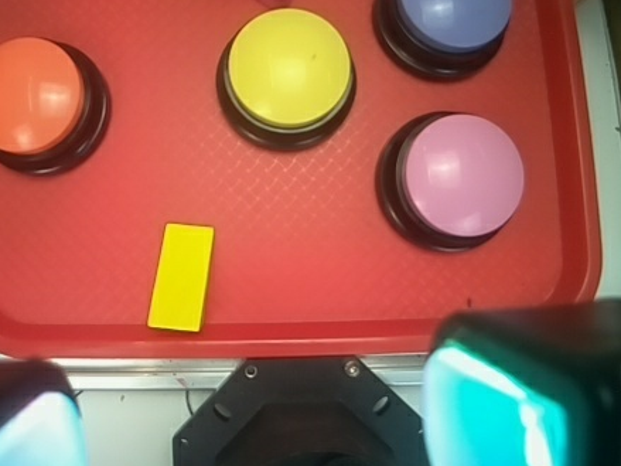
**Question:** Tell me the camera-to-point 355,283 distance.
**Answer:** about 29.6 centimeters

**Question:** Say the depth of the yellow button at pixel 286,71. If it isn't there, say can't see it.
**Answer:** about 27.0 centimeters

